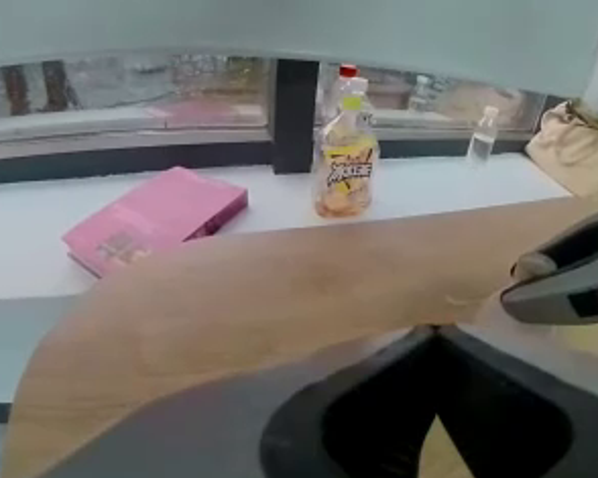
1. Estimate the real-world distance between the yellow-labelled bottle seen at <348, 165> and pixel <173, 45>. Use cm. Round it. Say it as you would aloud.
Thirty-two centimetres
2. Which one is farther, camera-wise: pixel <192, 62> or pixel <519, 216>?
Pixel <192, 62>
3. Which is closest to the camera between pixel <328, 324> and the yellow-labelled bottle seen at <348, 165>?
Pixel <328, 324>
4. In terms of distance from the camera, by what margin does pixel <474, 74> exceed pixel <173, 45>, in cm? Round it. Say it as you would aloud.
Eleven centimetres
